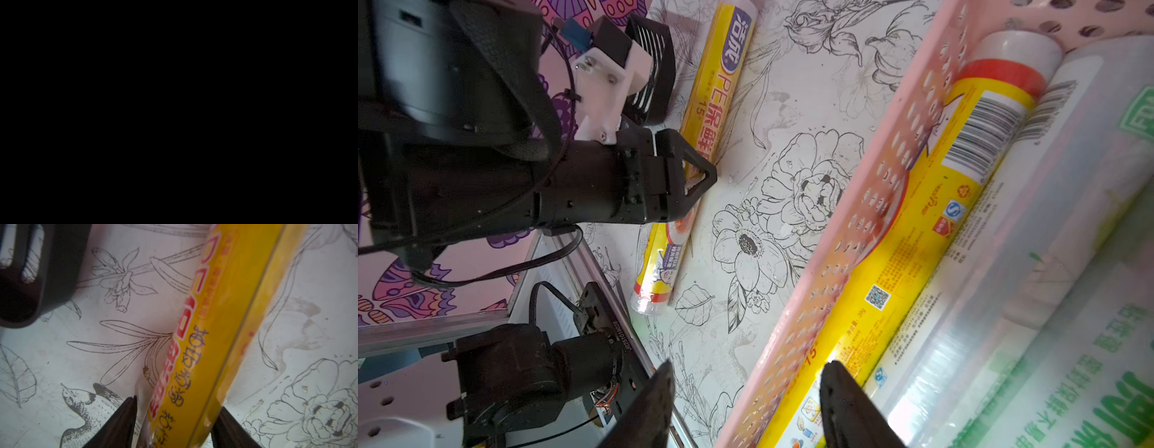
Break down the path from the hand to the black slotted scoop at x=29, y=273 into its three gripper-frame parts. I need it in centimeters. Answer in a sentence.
In the tool frame, the black slotted scoop at x=29, y=273 is offset from the fingertips by 9.4 cm to the left, 8.4 cm up and 2.8 cm forward.
